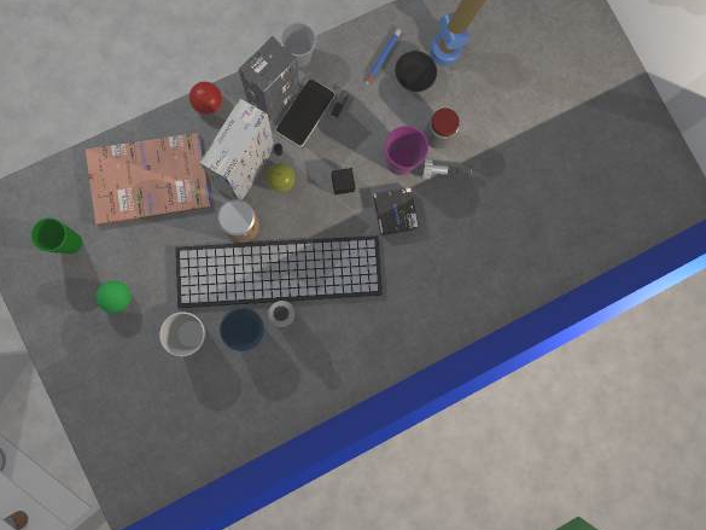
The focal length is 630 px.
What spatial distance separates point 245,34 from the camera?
216.8 centimetres

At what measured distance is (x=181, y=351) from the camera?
1265mm

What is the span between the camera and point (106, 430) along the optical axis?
1302mm

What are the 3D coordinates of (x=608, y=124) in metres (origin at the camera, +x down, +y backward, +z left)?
(-0.324, -1.444, -0.590)

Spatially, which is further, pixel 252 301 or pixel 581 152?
pixel 581 152

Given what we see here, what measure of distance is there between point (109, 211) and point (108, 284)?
16.2cm

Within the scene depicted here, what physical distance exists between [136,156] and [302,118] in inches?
14.36

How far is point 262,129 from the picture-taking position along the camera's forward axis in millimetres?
1200

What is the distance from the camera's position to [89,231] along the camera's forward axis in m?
1.343

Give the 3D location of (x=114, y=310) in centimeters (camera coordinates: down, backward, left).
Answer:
(9.3, -128.2, 48.6)

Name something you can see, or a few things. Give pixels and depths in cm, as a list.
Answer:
- bottle (281, 314): 122.8 cm
- box (239, 150): 116.0 cm
- cup (241, 328): 133.8 cm

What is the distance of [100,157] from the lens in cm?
134.5

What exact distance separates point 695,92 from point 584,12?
1.043ft

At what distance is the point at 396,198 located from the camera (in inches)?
53.70

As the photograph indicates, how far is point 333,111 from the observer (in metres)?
1.387

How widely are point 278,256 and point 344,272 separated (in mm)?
146
